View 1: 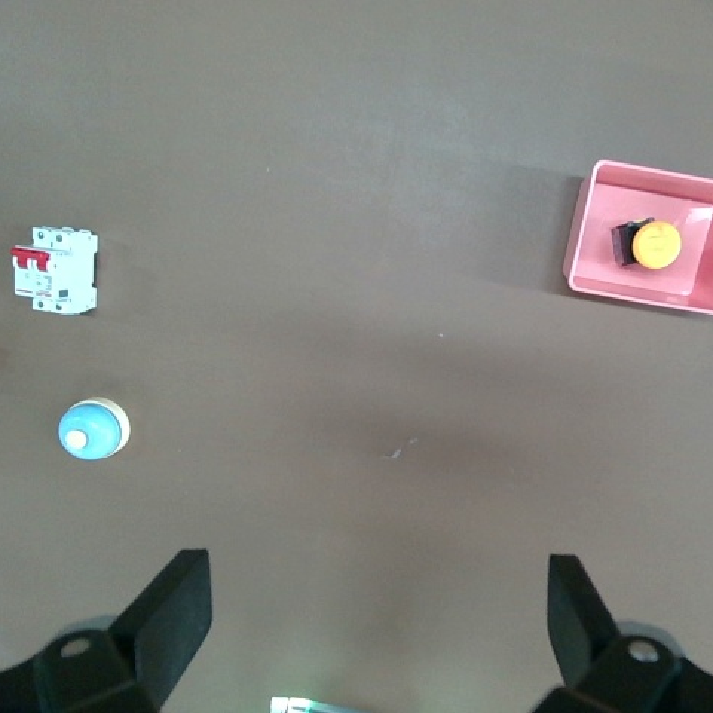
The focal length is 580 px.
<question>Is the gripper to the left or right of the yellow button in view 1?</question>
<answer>left</answer>
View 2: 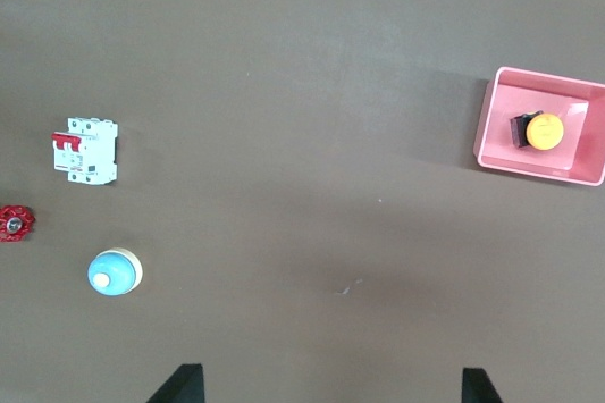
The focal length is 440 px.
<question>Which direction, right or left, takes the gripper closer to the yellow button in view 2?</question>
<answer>right</answer>
